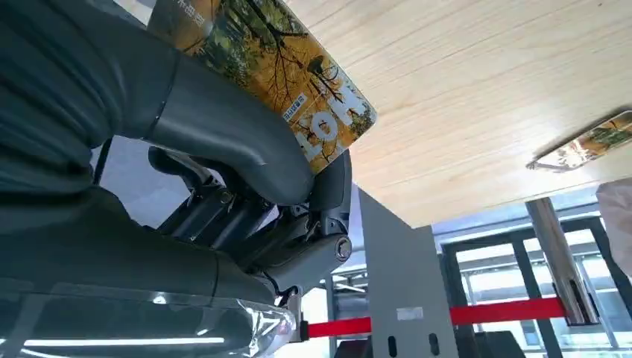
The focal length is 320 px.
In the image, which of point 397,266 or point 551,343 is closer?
point 397,266

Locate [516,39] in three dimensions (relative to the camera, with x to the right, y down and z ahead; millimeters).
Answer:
(126, -90, 201)

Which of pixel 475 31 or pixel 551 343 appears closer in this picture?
pixel 475 31

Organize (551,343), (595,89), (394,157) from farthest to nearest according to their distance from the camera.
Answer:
(551,343), (394,157), (595,89)

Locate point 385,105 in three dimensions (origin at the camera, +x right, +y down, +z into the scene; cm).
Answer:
(5.3, -5.9, 25.1)

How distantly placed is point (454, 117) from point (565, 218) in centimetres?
337.4

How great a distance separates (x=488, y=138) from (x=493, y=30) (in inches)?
5.08

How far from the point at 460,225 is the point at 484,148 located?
290.4 centimetres

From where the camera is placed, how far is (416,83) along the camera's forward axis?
232 mm

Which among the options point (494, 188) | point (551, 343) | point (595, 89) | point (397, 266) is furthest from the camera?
point (551, 343)

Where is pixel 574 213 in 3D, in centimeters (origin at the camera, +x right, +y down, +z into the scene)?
(227.0, 28.1, 280.4)

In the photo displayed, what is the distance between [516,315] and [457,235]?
243.2 centimetres

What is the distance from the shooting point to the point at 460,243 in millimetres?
3420

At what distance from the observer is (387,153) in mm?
314

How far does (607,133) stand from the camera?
0.294m

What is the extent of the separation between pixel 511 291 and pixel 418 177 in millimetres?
3363

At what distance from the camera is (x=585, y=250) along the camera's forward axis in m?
2.916

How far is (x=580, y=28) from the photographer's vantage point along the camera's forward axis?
0.645 feet

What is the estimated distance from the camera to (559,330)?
270.8cm

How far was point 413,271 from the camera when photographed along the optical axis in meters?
0.893

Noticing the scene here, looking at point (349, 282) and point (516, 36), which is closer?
point (516, 36)

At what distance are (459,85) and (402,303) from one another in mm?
750

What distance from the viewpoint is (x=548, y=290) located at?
2.887m
